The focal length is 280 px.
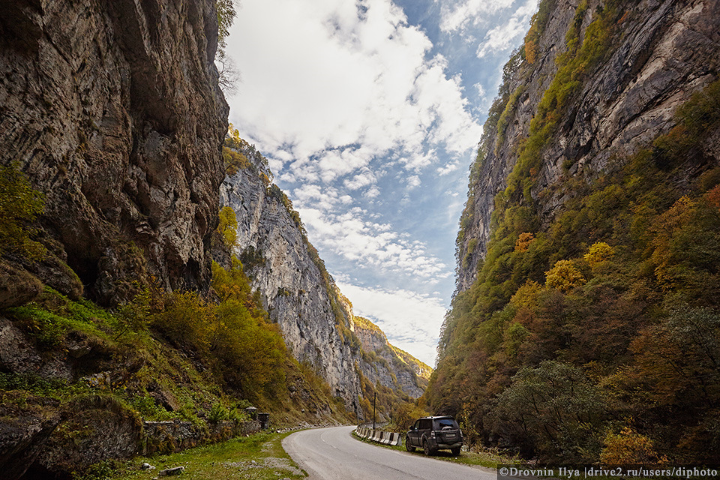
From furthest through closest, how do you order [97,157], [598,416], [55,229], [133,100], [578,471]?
1. [133,100]
2. [97,157]
3. [55,229]
4. [598,416]
5. [578,471]

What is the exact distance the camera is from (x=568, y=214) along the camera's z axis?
2714 cm

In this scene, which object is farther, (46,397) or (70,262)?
(70,262)

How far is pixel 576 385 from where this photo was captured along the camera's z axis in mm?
11195

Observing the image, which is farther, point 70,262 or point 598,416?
point 70,262

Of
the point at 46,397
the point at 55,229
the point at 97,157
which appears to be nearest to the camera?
the point at 46,397

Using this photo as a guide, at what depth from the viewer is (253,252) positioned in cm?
5859

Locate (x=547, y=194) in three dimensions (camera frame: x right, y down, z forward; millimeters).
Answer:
(22728, -5511, 34281)

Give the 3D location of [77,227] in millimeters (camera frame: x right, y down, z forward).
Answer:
(-12936, -567, 12930)

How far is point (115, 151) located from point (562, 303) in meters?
28.5

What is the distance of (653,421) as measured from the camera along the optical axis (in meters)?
8.88

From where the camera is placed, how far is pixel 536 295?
2347 centimetres

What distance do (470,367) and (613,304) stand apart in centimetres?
1509

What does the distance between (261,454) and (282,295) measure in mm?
56560

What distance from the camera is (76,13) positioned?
12.5 meters

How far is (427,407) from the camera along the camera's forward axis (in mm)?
37250

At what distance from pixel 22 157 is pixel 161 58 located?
13581mm

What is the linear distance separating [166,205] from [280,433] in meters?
20.5

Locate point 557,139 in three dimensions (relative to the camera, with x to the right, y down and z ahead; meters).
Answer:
(24.73, -12.53, 35.31)

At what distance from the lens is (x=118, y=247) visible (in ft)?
51.9

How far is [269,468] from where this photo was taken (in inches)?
324

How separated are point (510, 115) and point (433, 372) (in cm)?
4968

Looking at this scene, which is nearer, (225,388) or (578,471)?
(578,471)
